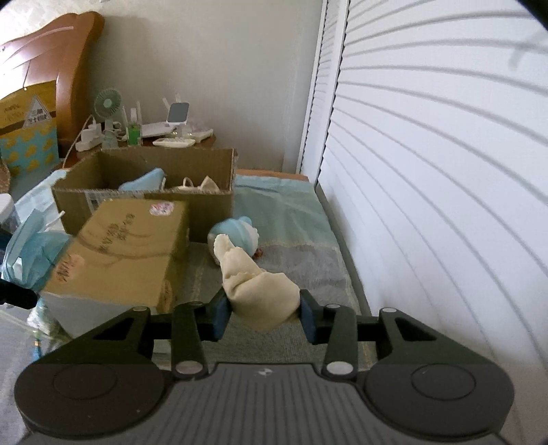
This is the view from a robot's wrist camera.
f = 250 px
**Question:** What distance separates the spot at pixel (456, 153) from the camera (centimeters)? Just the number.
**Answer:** 12.7

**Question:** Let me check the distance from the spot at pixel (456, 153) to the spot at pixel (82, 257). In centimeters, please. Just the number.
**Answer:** 27.2

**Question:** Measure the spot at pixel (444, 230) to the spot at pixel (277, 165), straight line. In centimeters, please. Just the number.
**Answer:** 91.6

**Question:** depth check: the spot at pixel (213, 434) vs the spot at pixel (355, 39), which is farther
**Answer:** spot at pixel (355, 39)

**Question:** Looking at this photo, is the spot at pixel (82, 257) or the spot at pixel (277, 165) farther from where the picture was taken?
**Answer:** spot at pixel (277, 165)

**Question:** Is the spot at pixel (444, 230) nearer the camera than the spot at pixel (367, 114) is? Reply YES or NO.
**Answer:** YES

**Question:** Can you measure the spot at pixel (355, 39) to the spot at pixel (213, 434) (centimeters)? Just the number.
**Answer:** 44.9

